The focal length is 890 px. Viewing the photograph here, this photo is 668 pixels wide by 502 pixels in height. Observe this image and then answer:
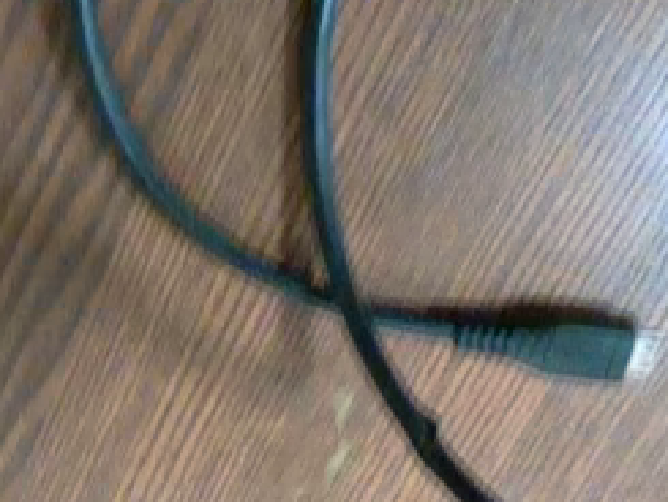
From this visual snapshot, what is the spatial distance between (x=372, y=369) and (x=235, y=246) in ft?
0.130

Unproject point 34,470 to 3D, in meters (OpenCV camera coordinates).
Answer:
(-0.067, 0.049, 0.198)

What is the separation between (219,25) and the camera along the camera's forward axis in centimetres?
17.6

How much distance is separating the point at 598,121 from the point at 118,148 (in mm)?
98

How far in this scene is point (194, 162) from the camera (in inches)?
7.19

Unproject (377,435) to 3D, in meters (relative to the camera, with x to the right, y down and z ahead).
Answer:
(0.010, 0.042, 0.199)

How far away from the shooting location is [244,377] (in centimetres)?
19.5

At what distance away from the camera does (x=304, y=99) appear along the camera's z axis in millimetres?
179

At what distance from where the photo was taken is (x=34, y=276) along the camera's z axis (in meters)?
0.187

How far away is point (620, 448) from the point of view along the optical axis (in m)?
0.203

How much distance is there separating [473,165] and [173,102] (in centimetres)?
6.2

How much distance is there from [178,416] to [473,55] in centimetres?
9.9

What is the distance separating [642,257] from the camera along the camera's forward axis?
19.1 centimetres

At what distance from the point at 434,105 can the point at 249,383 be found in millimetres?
72

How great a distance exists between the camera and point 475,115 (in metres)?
0.183

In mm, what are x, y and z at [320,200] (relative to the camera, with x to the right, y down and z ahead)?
(-3, -10, 183)

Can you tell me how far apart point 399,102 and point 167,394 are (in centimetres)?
8.0

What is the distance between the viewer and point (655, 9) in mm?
178
